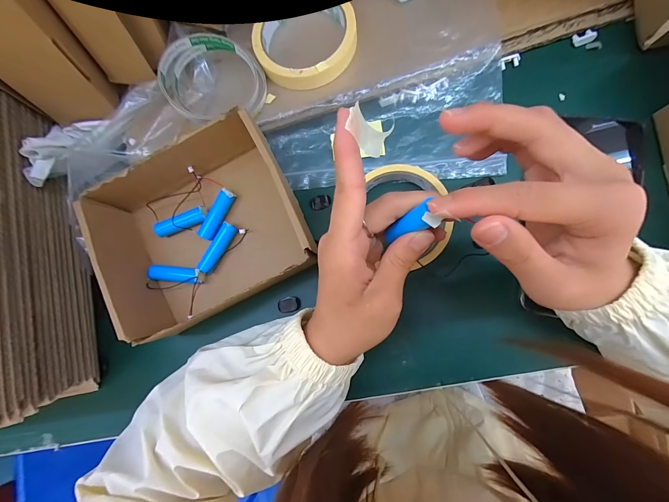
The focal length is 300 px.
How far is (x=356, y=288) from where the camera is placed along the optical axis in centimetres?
17.3

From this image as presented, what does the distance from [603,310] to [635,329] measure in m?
0.023

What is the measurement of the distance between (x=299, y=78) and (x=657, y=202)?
0.325m

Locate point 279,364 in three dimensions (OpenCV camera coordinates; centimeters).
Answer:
(-3.7, 7.5, 19.9)

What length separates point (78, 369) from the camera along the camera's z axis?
0.265 metres

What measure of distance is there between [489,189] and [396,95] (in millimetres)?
183

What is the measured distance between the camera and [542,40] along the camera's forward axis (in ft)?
0.883

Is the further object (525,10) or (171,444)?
(525,10)

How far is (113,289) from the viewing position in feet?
0.805

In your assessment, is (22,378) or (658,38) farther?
(658,38)

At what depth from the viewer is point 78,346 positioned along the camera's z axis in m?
0.269

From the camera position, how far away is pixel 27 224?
0.817 feet

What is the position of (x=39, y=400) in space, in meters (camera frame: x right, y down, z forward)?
(-0.223, 0.113, 0.226)

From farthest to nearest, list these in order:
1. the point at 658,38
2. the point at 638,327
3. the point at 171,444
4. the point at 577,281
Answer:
the point at 658,38
the point at 171,444
the point at 638,327
the point at 577,281

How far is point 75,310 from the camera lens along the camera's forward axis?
0.903 ft

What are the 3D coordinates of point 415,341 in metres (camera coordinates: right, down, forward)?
(0.070, 0.078, 0.259)

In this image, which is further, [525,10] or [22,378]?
[525,10]

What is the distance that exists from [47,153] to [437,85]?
35.4 centimetres

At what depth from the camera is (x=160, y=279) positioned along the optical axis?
28.7cm

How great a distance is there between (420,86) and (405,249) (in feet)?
0.610

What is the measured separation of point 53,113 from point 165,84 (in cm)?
11.6

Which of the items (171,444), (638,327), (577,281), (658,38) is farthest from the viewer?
(658,38)

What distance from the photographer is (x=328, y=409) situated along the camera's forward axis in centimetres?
21.8
